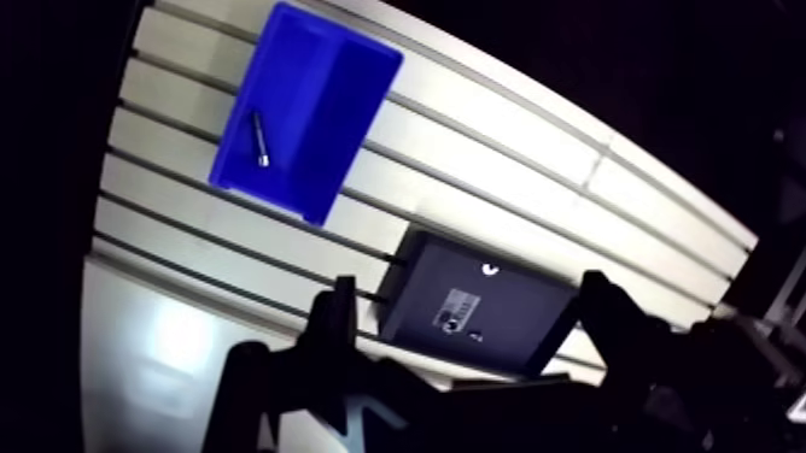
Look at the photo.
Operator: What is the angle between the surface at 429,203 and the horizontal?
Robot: 0 deg
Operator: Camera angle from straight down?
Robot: 24 deg
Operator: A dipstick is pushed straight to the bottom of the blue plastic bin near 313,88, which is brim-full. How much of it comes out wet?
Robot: 0.072 meters
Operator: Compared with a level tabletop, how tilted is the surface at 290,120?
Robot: 2 deg
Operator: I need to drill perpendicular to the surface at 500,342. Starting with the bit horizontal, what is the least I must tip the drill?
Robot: 90 deg
